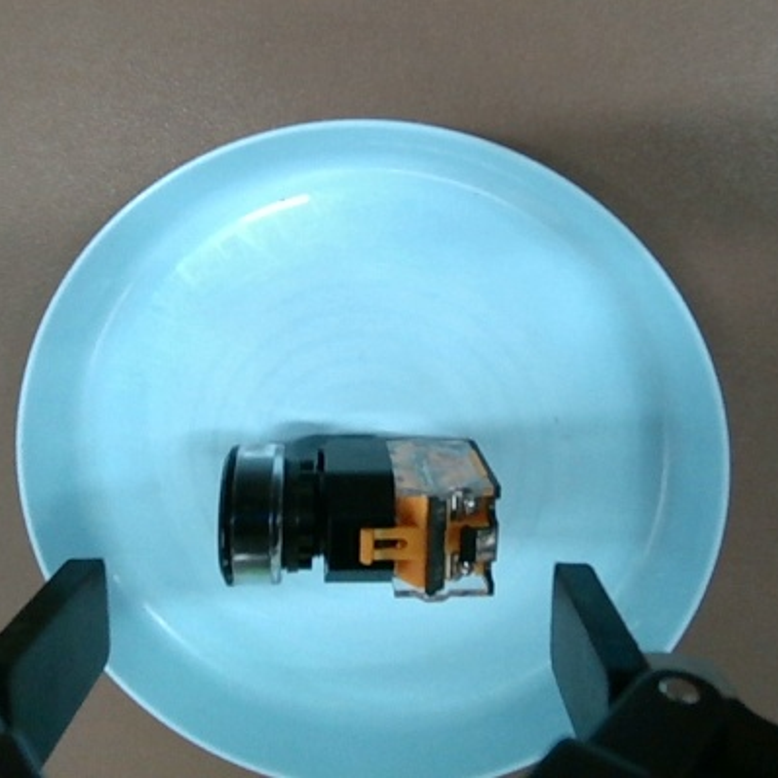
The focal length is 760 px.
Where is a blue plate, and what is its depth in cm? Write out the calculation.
Position in the image: (328, 275)
Edge pixels: (18, 449), (726, 449)
Size in the image = 726 - 18 = 708 px
True size: about 18.5 cm
Depth = focal length * true size / size in the image = 760 * 18.5 / 708 = 19.9 cm
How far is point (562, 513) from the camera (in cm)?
20.7
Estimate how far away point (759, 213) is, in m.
0.196
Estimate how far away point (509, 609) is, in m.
0.214
